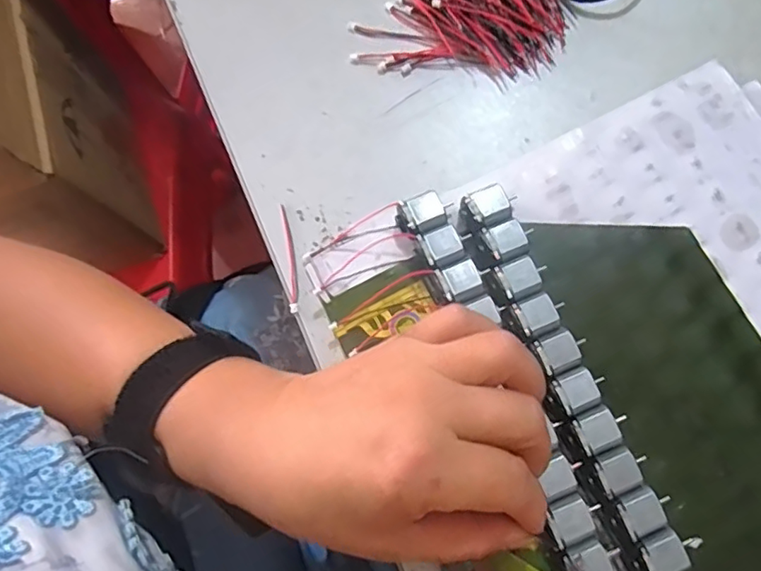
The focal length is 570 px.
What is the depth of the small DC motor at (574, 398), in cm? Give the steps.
Opposite edges: (547, 405), (598, 384)
Actual size ≈ 2.5 cm
Size in pixels = √((598 − 547)² + (405 − 384)²) = 55 px
Distance from the camera = focal length × actual size / size in pixels = 570 × 2.5 / 55 = 25.9 cm
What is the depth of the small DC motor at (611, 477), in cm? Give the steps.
Opposite edges: (591, 489), (639, 465)
Actual size ≈ 2.4 cm
Size in pixels = √((639 − 591)² + (489 − 465)²) = 54 px
Distance from the camera = focal length × actual size / size in pixels = 570 × 2.4 / 54 = 25.3 cm
